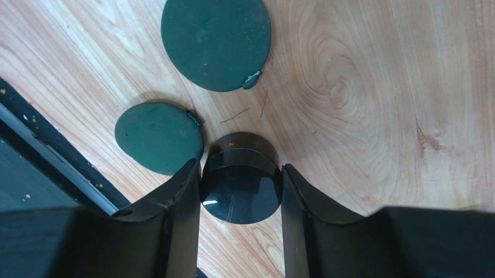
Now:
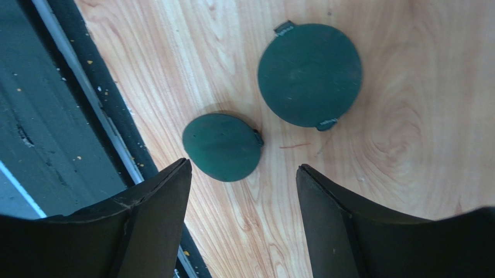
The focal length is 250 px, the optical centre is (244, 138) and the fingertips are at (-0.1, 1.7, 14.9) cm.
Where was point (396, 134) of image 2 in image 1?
[329, 72]
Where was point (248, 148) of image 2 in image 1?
[185, 132]
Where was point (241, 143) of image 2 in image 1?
[176, 128]
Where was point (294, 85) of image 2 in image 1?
[204, 49]
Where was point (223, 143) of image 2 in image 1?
[158, 134]
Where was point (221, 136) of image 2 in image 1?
[152, 126]
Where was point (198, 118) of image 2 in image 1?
[122, 114]
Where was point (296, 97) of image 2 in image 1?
[211, 60]
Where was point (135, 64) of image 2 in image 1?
[42, 77]
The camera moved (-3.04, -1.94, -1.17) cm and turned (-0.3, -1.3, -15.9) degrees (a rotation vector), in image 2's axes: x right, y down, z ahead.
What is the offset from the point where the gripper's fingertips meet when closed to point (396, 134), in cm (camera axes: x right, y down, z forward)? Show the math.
Match in image 1: (329, 72)
Lens distortion: small
Without the rotation = (329, 72) rotated by (0.3, 1.3, 15.9) degrees = (351, 97)
Parallax in x = 351 - 396 = -45 px
Pixels from centre = 351 - 244 = 107 px
Depth = (focal length * move right - pixels from centre * move ahead) / parallax = (250 * (-3.04) - 107 * (-1.17)) / (-45) = (-760 - (-125.19)) / (-45) = -634.81 / (-45) = 14.1 cm
Right of the camera = (x - centre x) * depth / focal length = (396 - 244) * 14.1 / 250 = 8.6 cm
Down from the camera = (y - centre y) * depth / focal length = (134 - 138) * 14.1 / 250 = -0.2 cm
From the fingertips = (right, down, depth) - fingertips = (8.6, -0.2, 14.1) - (-0.1, 1.7, 14.9) = (8.7, -1.9, -0.8) cm
Is that point where the fingertips would close? no
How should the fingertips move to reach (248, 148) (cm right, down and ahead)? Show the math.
Match in image 1: (185, 132)
Lens distortion: small
Without the rotation = (185, 132) rotated by (0.3, 1.3, 15.9) degrees = (195, 116)
Parallax in x = 195 - 248 = -53 px
Pixels from centre = 195 - 244 = -49 px
Depth = (focal length * move right - pixels from centre * move ahead) / parallax = (250 * (-3.04) - (-49) * (-1.17)) / (-53) = (-760 - 57.33) / (-53) = -817.33 / (-53) = 15.4 cm
Right of the camera = (x - centre x) * depth / focal length = (248 - 244) * 15.4 / 250 = 0.2 cm
Down from the camera = (y - centre y) * depth / focal length = (148 - 138) * 15.4 / 250 = 0.6 cm
From the fingertips = (right, down, depth) - fingertips = (0.2, 0.6, 15.4) - (-0.1, 1.7, 14.9) = (0.3, -1.1, 0.5) cm
Is that point where the fingertips would close? maybe
